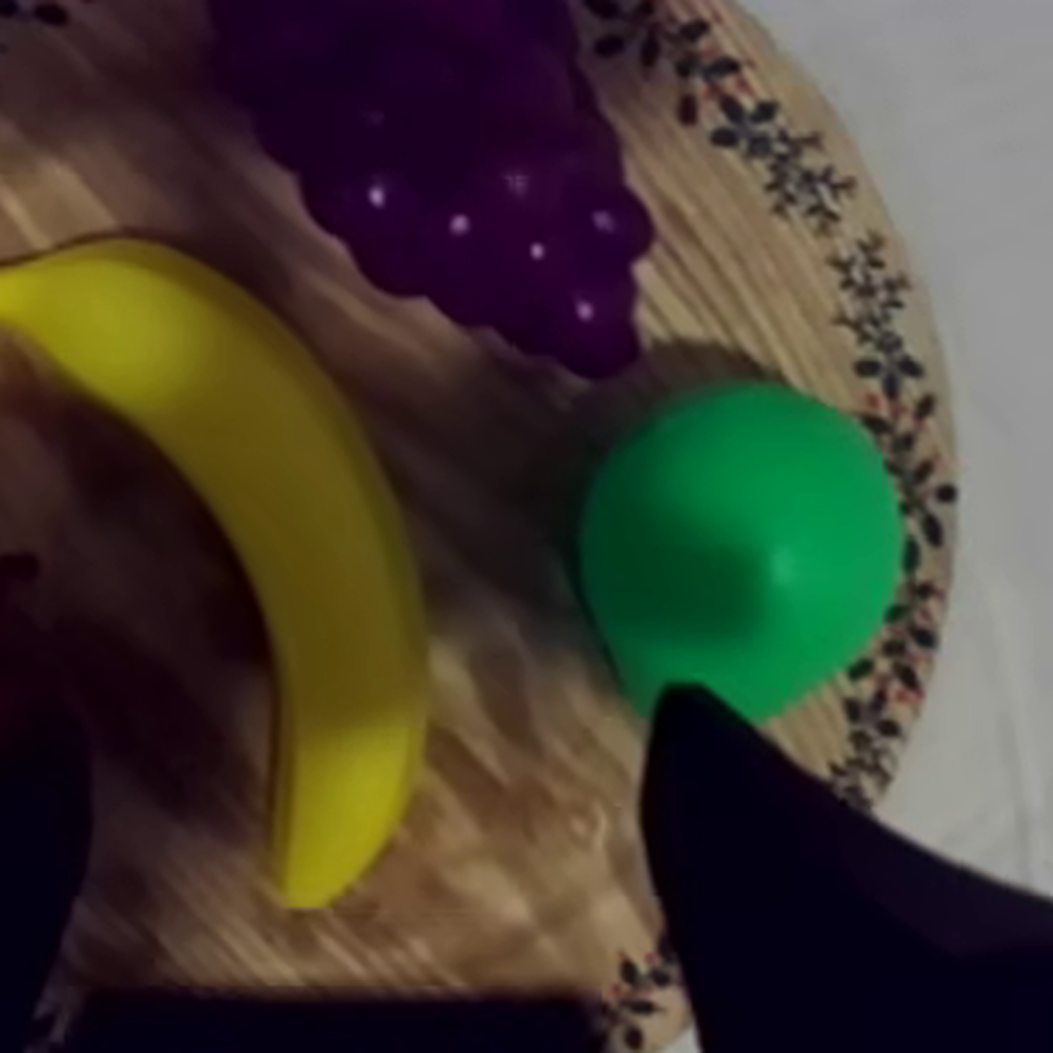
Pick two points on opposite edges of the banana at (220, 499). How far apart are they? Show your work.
True size: about 12.1 cm
Endpoints: (68, 249), (405, 801)
Size in pixels = sqrt((405 - 68)^2 + (801 - 249)^2) = 647 px
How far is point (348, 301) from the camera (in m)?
0.218
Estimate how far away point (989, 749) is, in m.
0.272
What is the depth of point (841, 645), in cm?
19.0
